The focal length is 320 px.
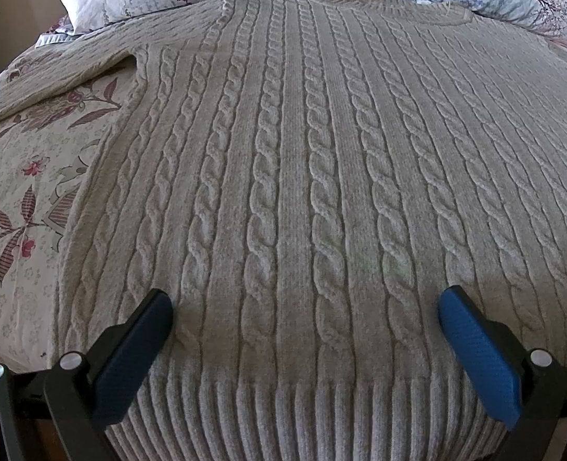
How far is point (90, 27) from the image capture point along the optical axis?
342 millimetres

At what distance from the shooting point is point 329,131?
0.537 ft

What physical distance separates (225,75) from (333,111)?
0.087 meters

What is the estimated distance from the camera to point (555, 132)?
0.523ft

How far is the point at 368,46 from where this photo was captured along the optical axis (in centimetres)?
22.7

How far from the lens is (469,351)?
8.1cm

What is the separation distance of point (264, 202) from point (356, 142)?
58 millimetres

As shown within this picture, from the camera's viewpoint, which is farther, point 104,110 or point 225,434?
point 104,110

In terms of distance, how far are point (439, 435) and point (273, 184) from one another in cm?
12.3

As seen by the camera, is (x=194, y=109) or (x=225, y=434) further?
(x=194, y=109)

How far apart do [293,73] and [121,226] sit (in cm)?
15.0

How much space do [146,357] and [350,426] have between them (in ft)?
0.225

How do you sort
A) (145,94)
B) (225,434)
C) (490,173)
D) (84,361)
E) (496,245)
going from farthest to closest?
(145,94) > (490,173) > (496,245) > (225,434) > (84,361)

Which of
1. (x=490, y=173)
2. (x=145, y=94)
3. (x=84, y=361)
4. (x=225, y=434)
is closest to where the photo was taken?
(x=84, y=361)

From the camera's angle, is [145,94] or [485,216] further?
[145,94]

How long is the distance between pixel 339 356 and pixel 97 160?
16.3cm

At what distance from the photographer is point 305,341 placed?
0.346 ft

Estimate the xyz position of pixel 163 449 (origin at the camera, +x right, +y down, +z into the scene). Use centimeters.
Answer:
(-4.3, 7.6, 8.6)

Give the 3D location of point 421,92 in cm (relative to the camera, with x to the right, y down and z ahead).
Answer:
(9.2, -9.1, 18.4)

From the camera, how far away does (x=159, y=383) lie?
98 mm

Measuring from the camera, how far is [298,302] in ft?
0.373

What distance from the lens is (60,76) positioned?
0.260 metres

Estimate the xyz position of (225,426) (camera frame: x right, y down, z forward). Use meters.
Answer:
(-0.020, 0.065, 0.091)
